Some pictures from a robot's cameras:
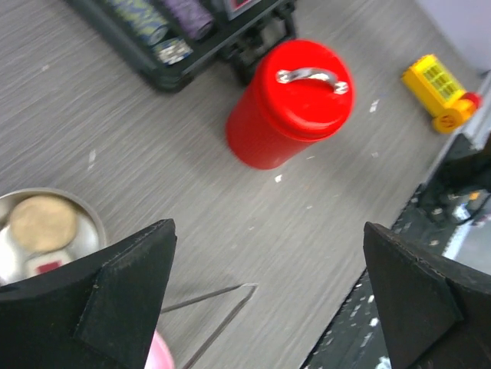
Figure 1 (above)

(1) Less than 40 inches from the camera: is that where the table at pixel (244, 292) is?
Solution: Yes.
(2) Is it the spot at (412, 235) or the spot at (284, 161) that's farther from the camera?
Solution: The spot at (412, 235).
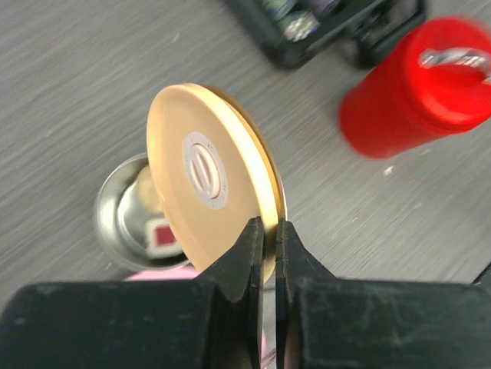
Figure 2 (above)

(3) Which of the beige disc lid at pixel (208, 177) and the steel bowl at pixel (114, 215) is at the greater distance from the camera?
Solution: The steel bowl.
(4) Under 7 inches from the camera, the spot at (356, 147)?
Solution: No.
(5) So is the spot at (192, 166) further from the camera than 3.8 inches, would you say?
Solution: Yes.
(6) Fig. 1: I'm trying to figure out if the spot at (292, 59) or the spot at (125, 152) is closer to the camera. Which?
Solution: The spot at (292, 59).
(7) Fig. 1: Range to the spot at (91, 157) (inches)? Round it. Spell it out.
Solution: Sixteen inches.
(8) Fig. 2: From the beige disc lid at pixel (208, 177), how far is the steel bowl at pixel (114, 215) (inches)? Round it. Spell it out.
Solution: Nine inches.
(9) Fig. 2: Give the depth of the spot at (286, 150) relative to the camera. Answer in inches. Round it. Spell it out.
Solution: Sixteen inches.
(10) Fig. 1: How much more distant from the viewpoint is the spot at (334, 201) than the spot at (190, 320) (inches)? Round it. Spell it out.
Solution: Four inches.
